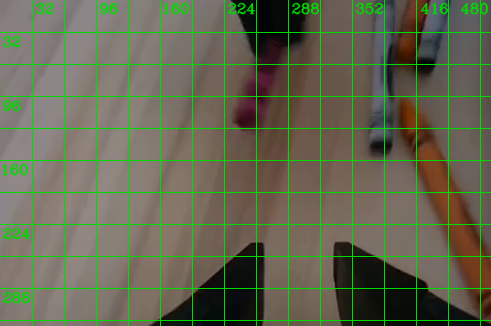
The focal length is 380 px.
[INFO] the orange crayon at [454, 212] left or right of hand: right
